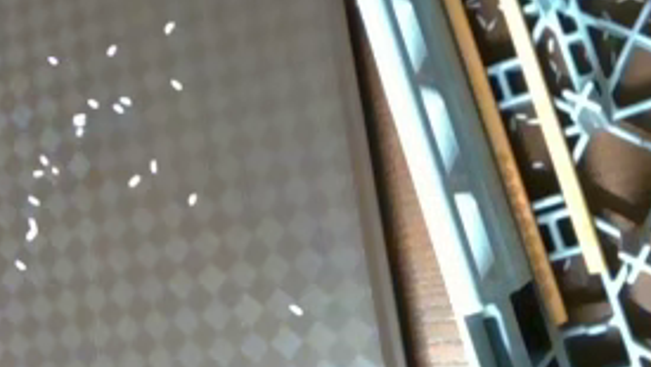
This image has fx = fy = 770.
> Tell which is farther away: the spot at pixel (453, 211) or the spot at pixel (102, 13). Answer in a sentence.
For the spot at pixel (453, 211) versus the spot at pixel (102, 13), the deeper object is the spot at pixel (102, 13).
> Give the depth of the spot at pixel (124, 323) relative to the camera. Answer in a sentence.
In camera coordinates, the spot at pixel (124, 323) has a depth of 41.4 centimetres.
> Measured from the camera, is the spot at pixel (188, 349) farther than the spot at pixel (507, 316)? True or false?
true
> Is the spot at pixel (448, 143) nearer than 16 centimetres to the camera or not? True or false?
false
> What's the z-distance of the spot at pixel (465, 188) from the camera? Answer in a sentence.
Along the camera's viewing axis, the spot at pixel (465, 188) is 26.8 centimetres out.
